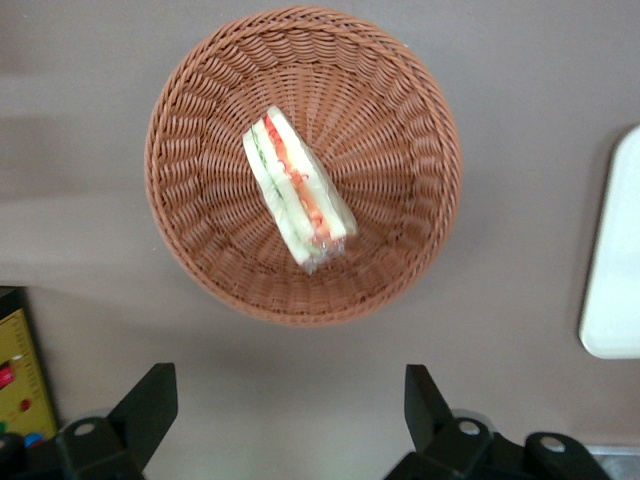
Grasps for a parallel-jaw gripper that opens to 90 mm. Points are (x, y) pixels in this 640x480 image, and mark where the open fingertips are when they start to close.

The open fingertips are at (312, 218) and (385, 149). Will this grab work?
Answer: No

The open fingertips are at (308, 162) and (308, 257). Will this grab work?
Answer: No

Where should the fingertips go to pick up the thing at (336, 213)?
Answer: [[273, 241], [346, 181]]

